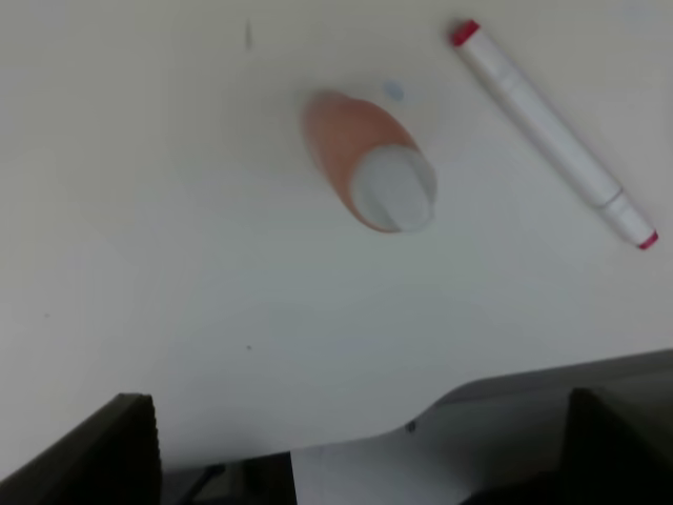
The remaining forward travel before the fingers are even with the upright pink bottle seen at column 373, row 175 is 6.0 in.
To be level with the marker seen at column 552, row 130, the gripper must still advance 6.7 in.
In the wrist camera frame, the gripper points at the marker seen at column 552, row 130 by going up.
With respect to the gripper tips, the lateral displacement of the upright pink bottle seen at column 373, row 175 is 0.4 in to the right.
